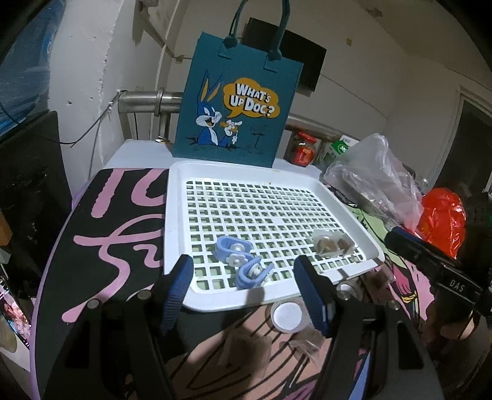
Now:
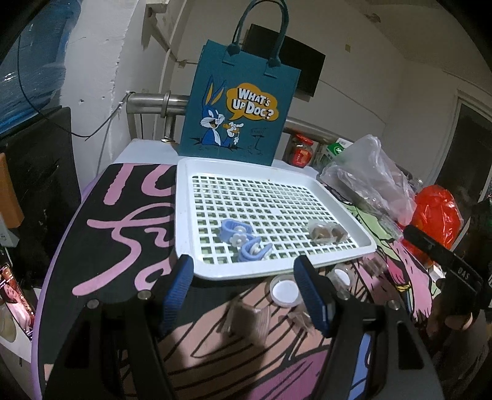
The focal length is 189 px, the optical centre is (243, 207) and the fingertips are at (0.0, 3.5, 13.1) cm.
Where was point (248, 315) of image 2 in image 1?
[246, 346]
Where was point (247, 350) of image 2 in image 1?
[245, 380]
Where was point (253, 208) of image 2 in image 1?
[253, 218]
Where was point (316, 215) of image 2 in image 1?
[321, 223]
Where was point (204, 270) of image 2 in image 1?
[196, 300]
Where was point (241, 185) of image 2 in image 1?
[240, 190]
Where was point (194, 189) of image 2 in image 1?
[188, 197]
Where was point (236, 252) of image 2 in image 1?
[234, 273]
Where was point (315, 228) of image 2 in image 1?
[320, 240]
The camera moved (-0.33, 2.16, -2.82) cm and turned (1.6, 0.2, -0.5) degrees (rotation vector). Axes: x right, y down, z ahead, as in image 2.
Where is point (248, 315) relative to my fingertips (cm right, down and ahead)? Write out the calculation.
In image 1: (246, 346)
Lens distortion: too large to triangulate
Depth by eye ≈ 15.1 cm
Right of the camera ≈ 0.4 cm
Down from the camera ≈ 9.7 cm
Offset = (right, down, depth) - fingertips = (0.4, 9.7, 15.1) - (0.0, 3.5, 13.1) = (0.4, 6.2, 2.0) cm
Between the fingers? no
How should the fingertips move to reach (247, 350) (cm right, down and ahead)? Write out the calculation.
In image 1: (245, 380)
Lens distortion: too large to triangulate
Depth by eye ≈ 13.5 cm
Right of the camera ≈ 0.3 cm
Down from the camera ≈ 12.8 cm
Offset = (right, down, depth) - fingertips = (0.3, 12.8, 13.5) - (0.0, 3.5, 13.1) = (0.3, 9.3, 0.4) cm
Between the fingers? no
